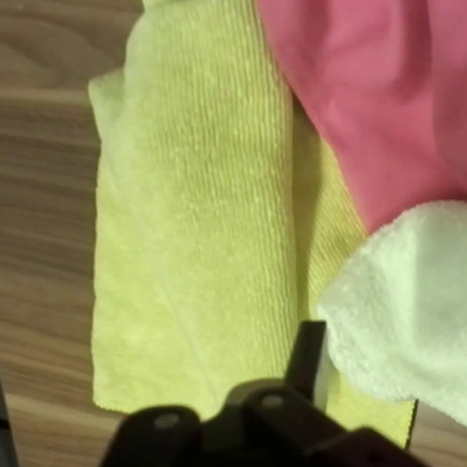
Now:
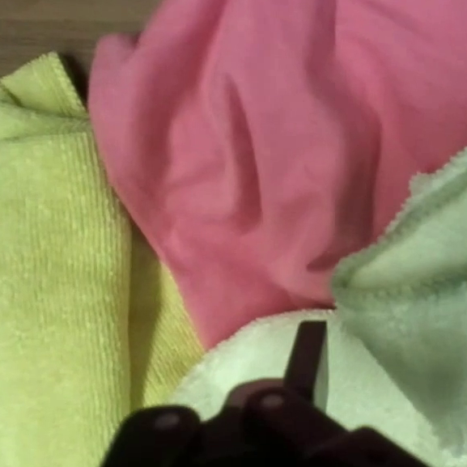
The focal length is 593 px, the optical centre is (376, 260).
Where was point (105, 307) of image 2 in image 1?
[271, 181]
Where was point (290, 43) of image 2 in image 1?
out of view
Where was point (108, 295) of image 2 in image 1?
[273, 168]
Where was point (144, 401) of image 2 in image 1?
[308, 278]
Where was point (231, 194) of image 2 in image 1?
[400, 57]
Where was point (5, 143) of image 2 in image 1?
[169, 4]
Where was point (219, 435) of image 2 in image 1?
on the gripper
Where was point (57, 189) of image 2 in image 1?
[221, 56]
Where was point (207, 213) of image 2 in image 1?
[371, 80]
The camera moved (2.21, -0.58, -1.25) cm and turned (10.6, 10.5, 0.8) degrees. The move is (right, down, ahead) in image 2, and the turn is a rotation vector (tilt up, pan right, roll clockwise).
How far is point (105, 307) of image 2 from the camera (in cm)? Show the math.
Match in image 1: (271, 181)
Lens distortion: small
Corrected for the turn = (271, 181) rotated by (-10.6, -10.5, -0.8) degrees = (154, 293)
Shift in x = 154 - 105 = 49 px
Pixels from centre = 154 - 376 = -222 px
Depth = (focal length × move right - pixels from centre × move ahead) / shift = (593 × 2.21 - (-222) × (-1.25)) / 49 = (1310.53 - 277.5) / 49 = 1033.03 / 49 = 21.1 cm
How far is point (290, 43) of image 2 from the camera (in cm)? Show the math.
Match in image 1: out of view, so can't triangulate
Estimated depth ≈ 17.2 cm
